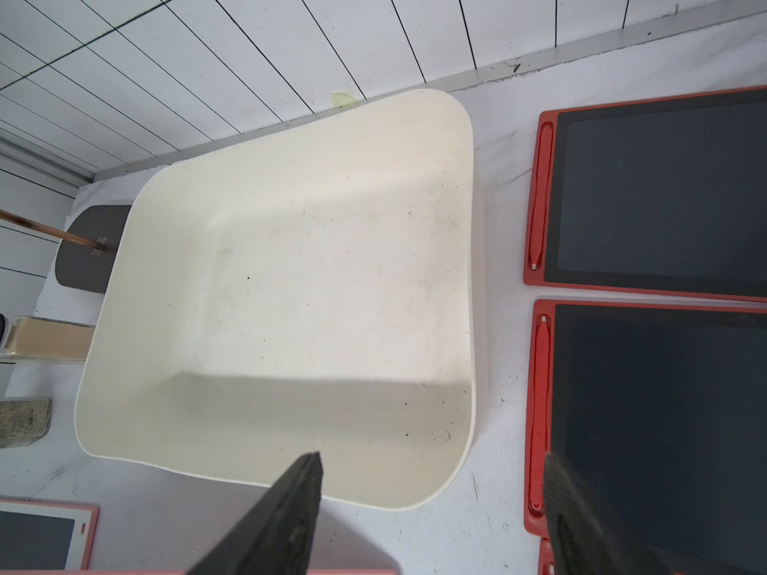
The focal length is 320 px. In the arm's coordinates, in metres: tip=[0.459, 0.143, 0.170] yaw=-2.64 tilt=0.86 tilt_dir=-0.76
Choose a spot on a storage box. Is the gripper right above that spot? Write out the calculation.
Storage box: pixel (470, 298)
Going straight down, the gripper lands at: (502, 437)
Offset right in the picture ≈ -0.001 m
Offset up in the picture ≈ 0.070 m
Picture right, in the arm's axes = (cos(yaw), sin(yaw)) = (cos(-2.64), sin(-2.64)) = (-0.877, -0.481)
Picture up, in the arm's axes = (-sin(yaw), cos(yaw)) = (0.481, -0.877)
Move = offset right · picture right + offset up · picture up = -0.001 · (-0.877, -0.481) + 0.070 · (0.481, -0.877) = (0.035, -0.061) m
New position = tip + move = (0.459, 0.143) + (0.035, -0.061) = (0.494, 0.082) m
Length of the move = √(0.035² + (-0.061)²) = 0.070 m
Lined up (within 0.02 m)? 0.070 ≥ 0.02, so no
